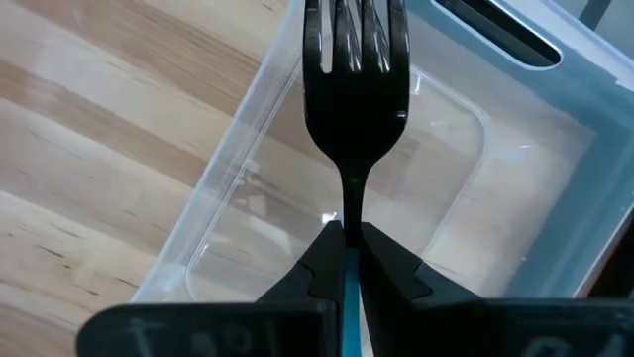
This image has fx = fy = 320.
Tell me the distance from the camera to point (151, 105). [cm]

16.7 cm

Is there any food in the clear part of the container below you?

No, there is no food in it.

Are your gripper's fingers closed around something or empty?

Closed around a fork

What's the distance from my viewpoint to the teal-handled fork at (354, 79), in cm?

9.2 cm

Let me know the depth of point (91, 118). [cm]

16.4 cm

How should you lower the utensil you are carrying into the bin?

Gently, keeping a firm grip until it rests inside

